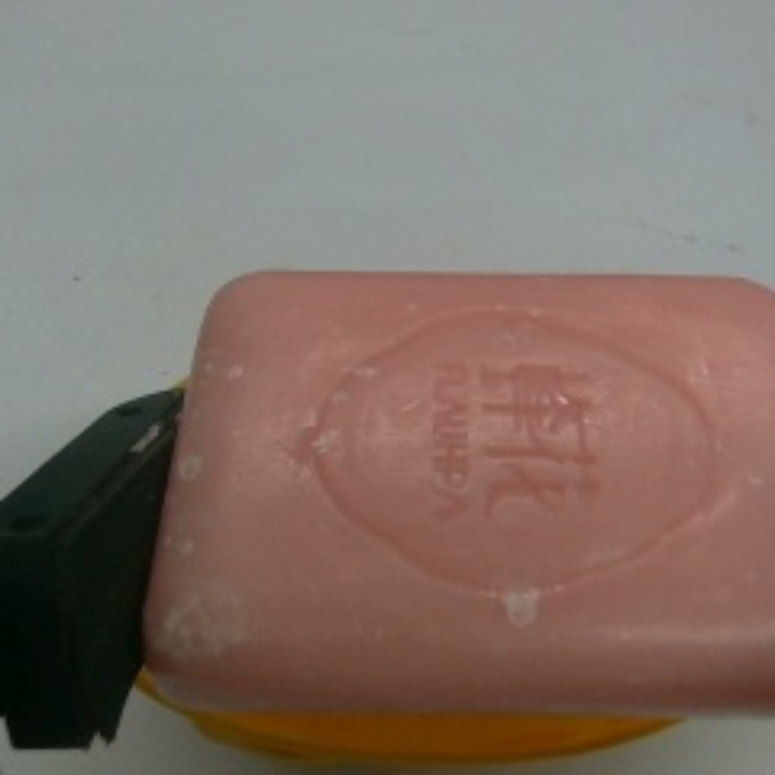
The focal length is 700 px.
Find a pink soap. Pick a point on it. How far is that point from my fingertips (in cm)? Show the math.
Where the fingertips would meet: at (476, 434), depth ≈ 11.4 cm
Pink soap: at (508, 485), depth ≈ 6.6 cm
Forward = object depth - fingertip depth = 6.6 - 11.4 = -4.8 cm
Right of the fingertips ≈ -0.1 cm
Down from the fingertips ≈ 0.2 cm
Distance = sqrt(forward^2 + right^2 + down^2) = sqrt((-4.8)^2 + (-0.1)^2 + 0.2^2) = 4.8 cm
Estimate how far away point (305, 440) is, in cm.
6.9
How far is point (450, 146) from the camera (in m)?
0.23
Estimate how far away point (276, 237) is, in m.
0.21
